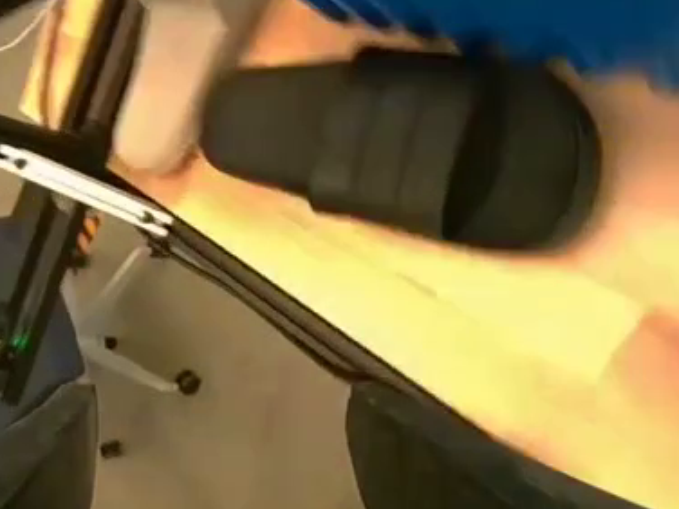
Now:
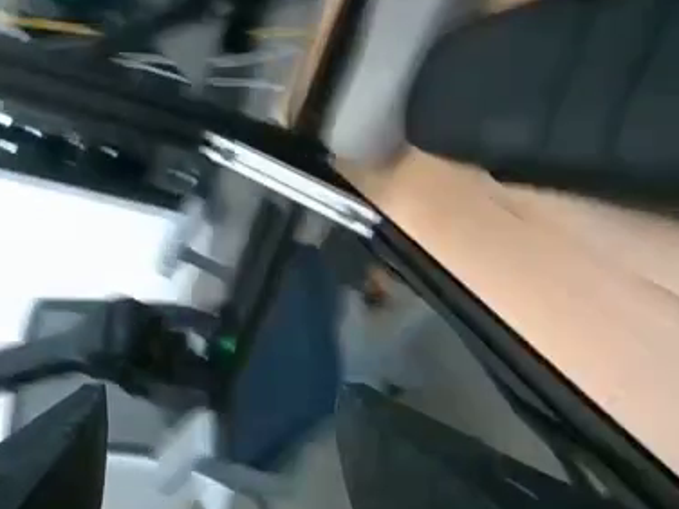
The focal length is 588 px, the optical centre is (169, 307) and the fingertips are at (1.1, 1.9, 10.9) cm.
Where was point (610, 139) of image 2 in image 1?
[396, 193]
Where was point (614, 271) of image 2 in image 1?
[376, 267]
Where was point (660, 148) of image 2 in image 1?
[424, 203]
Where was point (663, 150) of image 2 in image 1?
[427, 205]
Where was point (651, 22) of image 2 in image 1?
[414, 108]
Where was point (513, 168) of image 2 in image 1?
[329, 203]
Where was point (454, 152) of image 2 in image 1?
[258, 177]
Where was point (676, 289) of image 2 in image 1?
[417, 279]
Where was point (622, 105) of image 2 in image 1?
[402, 171]
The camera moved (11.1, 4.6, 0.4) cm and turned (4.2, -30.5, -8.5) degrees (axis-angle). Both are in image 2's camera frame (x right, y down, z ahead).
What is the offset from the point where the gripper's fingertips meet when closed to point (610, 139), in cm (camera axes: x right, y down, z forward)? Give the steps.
Match in image 1: (396, 193)
Lens distortion: small
Without the rotation = (396, 193) rotated by (-4.2, 30.5, 8.5) degrees = (925, 275)
Shift in x = 925 - 610 = 315 px
Pixels from centre = 925 - 169 = 756 px
Depth = (focal length · move right - pixels from centre · move ahead) / shift = (588 · 11.1 - 756 · 0.4) / 315 = (6526.8 - 302.4) / 315 = 6224.4 / 315 = 19.8 cm
Right of the camera ≈ 15.1 cm
Down from the camera ≈ -5.8 cm
Offset = (right, down, depth) - fingertips = (15.1, -5.8, 19.8) - (1.1, 1.9, 10.9) = (14.0, -7.7, 8.9) cm
Between the fingers? no
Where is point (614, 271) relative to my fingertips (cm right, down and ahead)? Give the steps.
Match in image 1: (376, 267)
Lens distortion: small
Without the rotation = (376, 267) rotated by (-4.2, 30.5, 8.5) degrees = (868, 379)
Shift in x = 868 - 614 = 254 px
Pixels from centre = 868 - 169 = 699 px
Depth = (focal length · move right - pixels from centre · move ahead) / shift = (588 · 11.1 - 699 · 0.4) / 254 = (6526.8 - 279.6) / 254 = 6247.2 / 254 = 24.6 cm
Right of the camera ≈ 18.9 cm
Down from the camera ≈ -1.5 cm
Offset = (right, down, depth) - fingertips = (18.9, -1.5, 24.6) - (1.1, 1.9, 10.9) = (17.8, -3.4, 13.7) cm
Between the fingers? no
